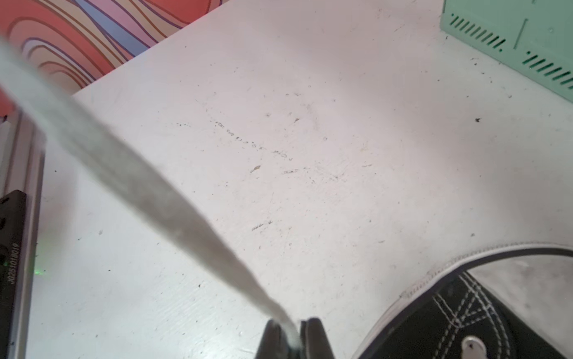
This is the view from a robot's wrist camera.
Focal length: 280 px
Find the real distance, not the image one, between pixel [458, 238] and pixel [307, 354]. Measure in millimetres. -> approx. 152 mm
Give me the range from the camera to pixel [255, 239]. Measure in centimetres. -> approx. 22.6 cm
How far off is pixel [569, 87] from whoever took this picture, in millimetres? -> approx. 199 mm
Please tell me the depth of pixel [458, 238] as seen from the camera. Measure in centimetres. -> approx. 18.1 cm
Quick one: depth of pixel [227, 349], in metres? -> approx. 0.191 m
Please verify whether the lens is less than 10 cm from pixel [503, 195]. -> no
